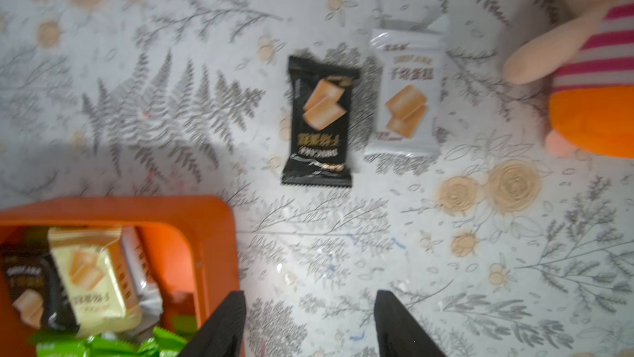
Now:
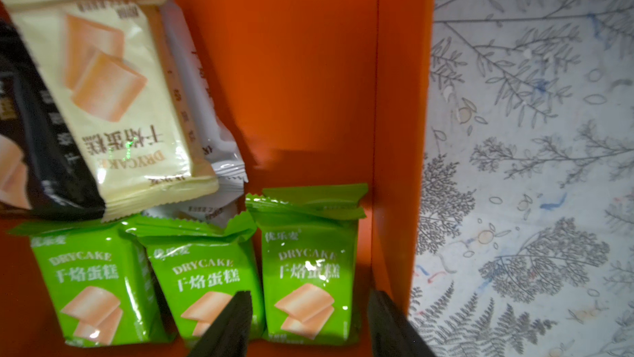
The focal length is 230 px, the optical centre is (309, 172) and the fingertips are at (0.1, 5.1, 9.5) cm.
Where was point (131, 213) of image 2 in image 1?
[91, 334]
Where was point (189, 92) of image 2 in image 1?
[131, 270]
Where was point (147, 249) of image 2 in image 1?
[95, 356]
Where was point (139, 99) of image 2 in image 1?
[101, 281]
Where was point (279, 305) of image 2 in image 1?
out of view
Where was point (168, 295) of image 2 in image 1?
out of view
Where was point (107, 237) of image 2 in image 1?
[77, 346]
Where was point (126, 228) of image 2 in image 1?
[88, 341]
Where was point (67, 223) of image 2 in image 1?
[57, 335]
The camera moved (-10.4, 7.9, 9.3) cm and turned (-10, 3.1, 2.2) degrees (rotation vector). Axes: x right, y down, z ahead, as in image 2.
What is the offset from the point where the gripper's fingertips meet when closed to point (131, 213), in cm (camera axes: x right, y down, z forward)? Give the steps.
Match in image 1: (91, 334)
Lens distortion: small, but non-square pixels can throw off triangulation
Estimated depth ≈ 10.2 cm
Right of the camera = (x - centre x) × depth / focal length = (131 - 309) × 10.2 / 230 = -7.9 cm
Down from the camera = (y - centre y) × depth / focal length = (213 - 172) × 10.2 / 230 = 1.8 cm
Offset = (right, down, depth) - fingertips = (-7.9, 1.8, 10.2) - (0.1, 5.1, 9.5) = (-8.0, -3.3, 0.7) cm
If I closed now, would that point be between the fingertips? no
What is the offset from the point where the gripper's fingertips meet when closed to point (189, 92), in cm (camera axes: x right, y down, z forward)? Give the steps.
Match in image 1: (131, 270)
Lens distortion: small, but non-square pixels can throw off triangulation
Estimated depth ≈ 9.8 cm
Right of the camera ≈ -5.1 cm
Down from the camera ≈ -3.2 cm
Offset = (right, down, depth) - fingertips = (-5.1, -3.2, 9.8) - (0.1, 5.1, 9.5) = (-5.2, -8.3, 0.3) cm
If I closed now, would that point be between the fingertips? no
